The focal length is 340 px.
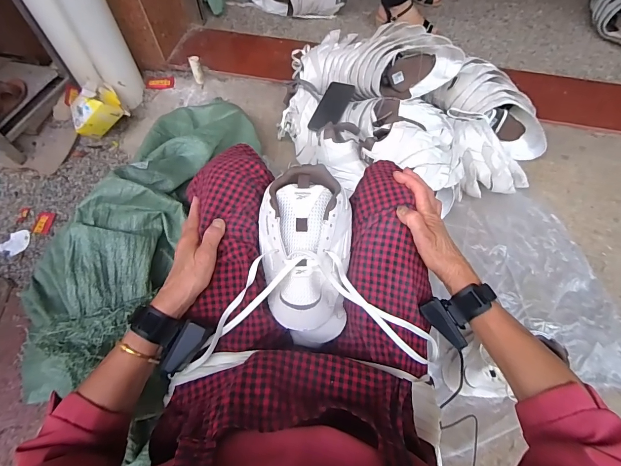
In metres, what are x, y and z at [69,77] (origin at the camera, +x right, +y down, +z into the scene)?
(-0.787, -0.507, 1.118)

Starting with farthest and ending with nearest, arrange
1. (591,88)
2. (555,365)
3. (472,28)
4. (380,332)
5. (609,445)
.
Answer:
(472,28), (591,88), (380,332), (555,365), (609,445)

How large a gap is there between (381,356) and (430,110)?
2.185ft

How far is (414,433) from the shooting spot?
396mm

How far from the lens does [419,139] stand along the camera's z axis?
2.321ft

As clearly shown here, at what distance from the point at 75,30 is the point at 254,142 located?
1.973 feet

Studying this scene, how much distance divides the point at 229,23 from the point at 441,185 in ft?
3.263

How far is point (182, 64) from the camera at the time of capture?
1136mm

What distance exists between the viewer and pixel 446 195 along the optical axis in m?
0.837

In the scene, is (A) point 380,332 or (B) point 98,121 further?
(B) point 98,121

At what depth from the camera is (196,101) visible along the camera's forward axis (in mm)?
1099

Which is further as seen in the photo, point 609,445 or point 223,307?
point 223,307

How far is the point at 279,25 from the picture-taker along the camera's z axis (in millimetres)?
1232

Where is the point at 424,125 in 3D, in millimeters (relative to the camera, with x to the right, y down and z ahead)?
(287, -271, 860)

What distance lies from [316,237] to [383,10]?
1045 millimetres

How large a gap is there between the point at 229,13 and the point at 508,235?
3.919ft

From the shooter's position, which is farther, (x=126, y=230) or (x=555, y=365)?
(x=126, y=230)

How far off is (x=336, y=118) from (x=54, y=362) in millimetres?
785

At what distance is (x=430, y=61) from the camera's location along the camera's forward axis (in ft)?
2.845

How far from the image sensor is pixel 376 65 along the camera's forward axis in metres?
0.861

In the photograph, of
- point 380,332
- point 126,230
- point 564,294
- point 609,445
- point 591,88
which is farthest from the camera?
point 591,88

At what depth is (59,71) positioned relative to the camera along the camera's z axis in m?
1.127

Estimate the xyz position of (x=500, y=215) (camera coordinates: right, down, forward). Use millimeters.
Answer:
(503, -45, 906)
